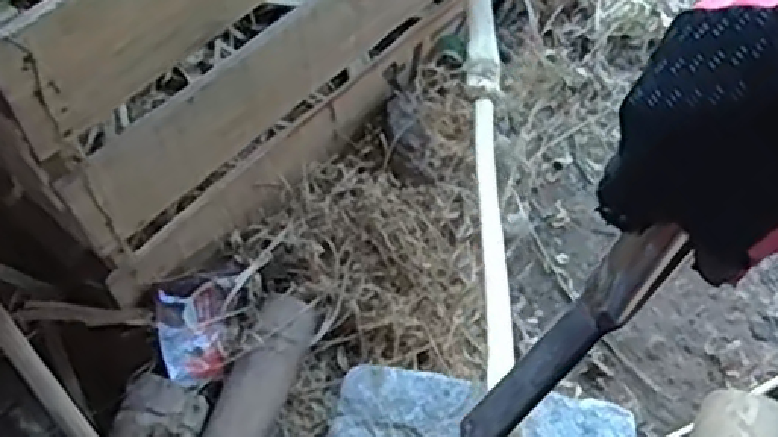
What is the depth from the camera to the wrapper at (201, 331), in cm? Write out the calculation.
Edge pixels: (198, 275), (198, 389)
Physical size parallel to the image plane: about 8.5 cm
Apparent size = 389 - 275 = 114 px
Focal length: about 880 px
Distance = focal length * physical size / apparent size = 880 * 8.5 / 114 = 65.6 cm
